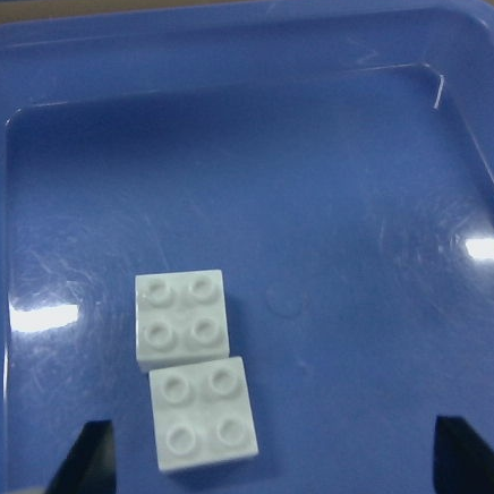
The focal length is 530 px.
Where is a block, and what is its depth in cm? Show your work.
Location: (201, 400)
Edge pixels: (192, 365), (209, 464)
Apparent size = sqrt((209 - 192)^2 + (464 - 365)^2) = 100 px
True size ≈ 3.2 cm
Depth = focal length * true size / apparent size = 530 * 3.2 / 100 = 17.0 cm
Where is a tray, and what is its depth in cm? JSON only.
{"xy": [369, 155], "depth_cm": 24.7}
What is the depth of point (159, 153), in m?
0.243
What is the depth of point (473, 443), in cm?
12.7
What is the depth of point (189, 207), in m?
0.230
